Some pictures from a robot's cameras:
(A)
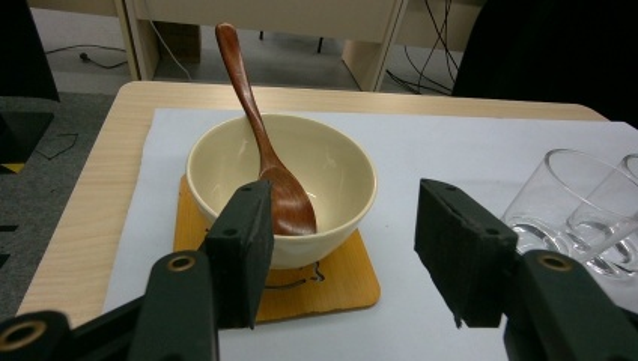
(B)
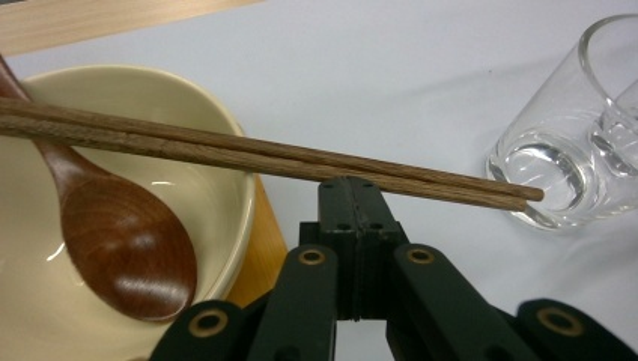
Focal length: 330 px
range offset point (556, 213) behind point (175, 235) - 4 cm.
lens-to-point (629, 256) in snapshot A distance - 28 cm.
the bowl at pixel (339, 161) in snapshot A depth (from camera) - 25 cm.
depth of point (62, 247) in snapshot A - 24 cm.
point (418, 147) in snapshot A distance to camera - 38 cm.
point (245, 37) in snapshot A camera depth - 226 cm.
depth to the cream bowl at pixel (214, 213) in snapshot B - 16 cm.
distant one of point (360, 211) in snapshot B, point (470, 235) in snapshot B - Point (470, 235) in snapshot B.
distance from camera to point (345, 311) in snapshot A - 22 cm.
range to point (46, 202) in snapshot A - 101 cm.
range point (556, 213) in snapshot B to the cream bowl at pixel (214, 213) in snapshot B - 18 cm.
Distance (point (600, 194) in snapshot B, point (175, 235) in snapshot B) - 19 cm.
